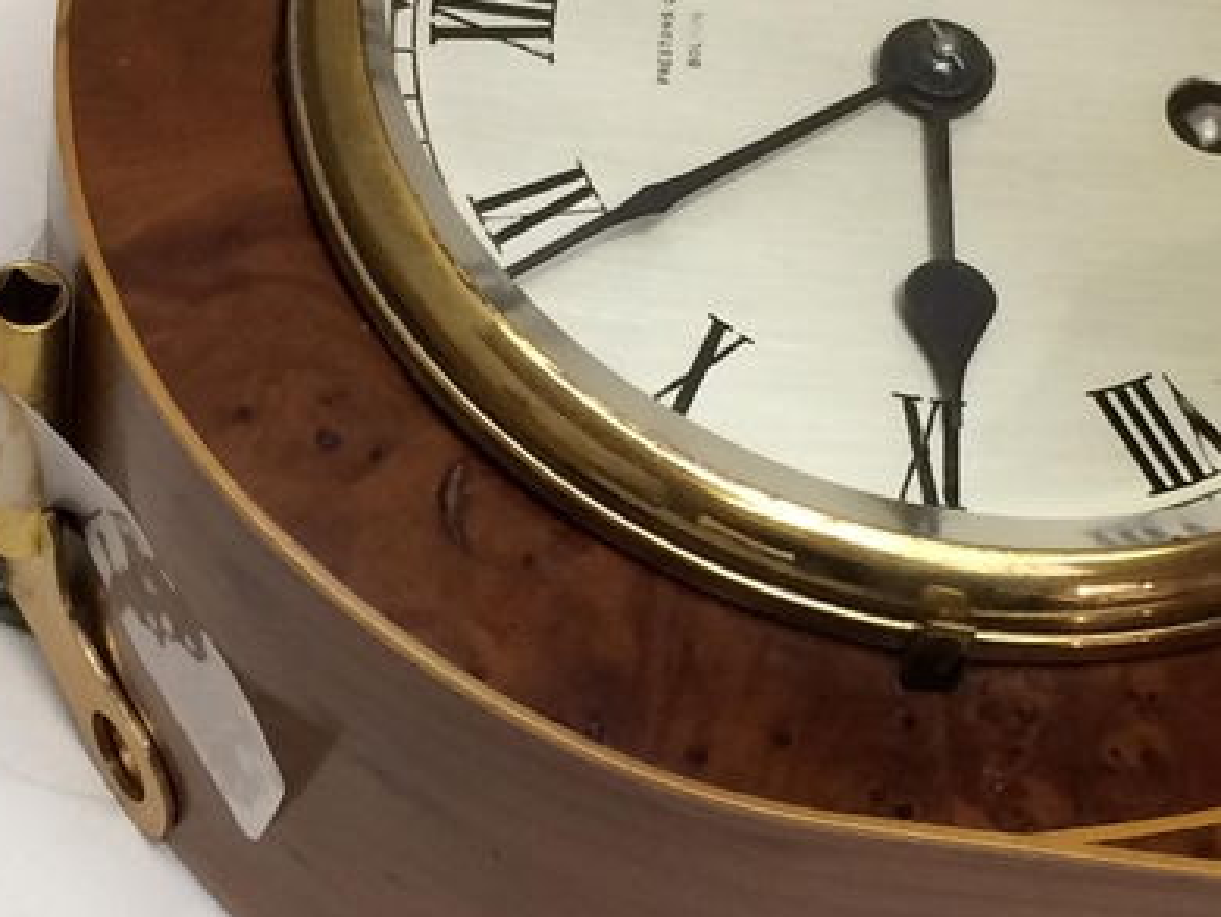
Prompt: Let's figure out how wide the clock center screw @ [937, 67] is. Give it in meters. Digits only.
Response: 0.012

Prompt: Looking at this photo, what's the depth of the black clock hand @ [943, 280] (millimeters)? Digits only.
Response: 335

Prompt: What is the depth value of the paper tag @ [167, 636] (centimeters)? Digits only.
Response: 35.3

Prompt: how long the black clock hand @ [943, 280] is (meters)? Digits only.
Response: 0.048

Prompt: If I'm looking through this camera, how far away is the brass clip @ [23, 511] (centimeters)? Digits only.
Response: 36.1

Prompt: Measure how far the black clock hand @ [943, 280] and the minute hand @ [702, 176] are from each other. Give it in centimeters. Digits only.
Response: 2.6

